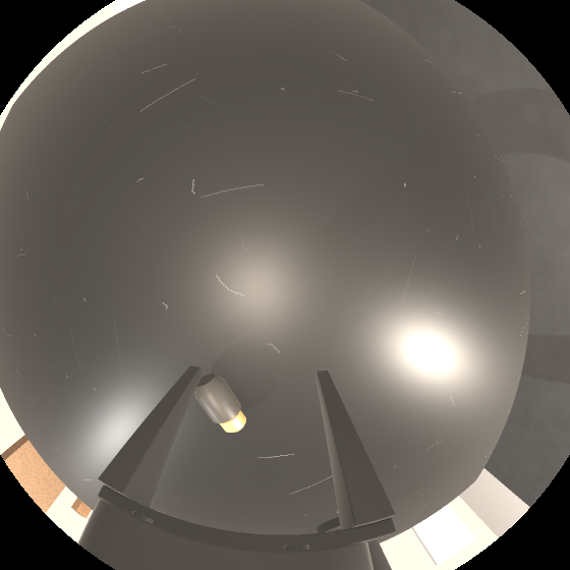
How far into the scene is the plug at (220, 403), counting from the camera?
[a] 10.2 cm
[b] 5.4 cm
Answer: a
please estimate depth for point (141, 114)
[a] 10.1 cm
[b] 5.4 cm
Answer: a
camera to point (89, 242) distance pls
[a] 5.5 cm
[b] 10.5 cm
Answer: b
What's the depth to point (360, 306)?
[a] 55.1 cm
[b] 26.6 cm
[c] 12.8 cm
Answer: c
Point (415, 116) from the plug at (220, 403), distance?
[a] 44.5 cm
[b] 28.8 cm
Answer: b
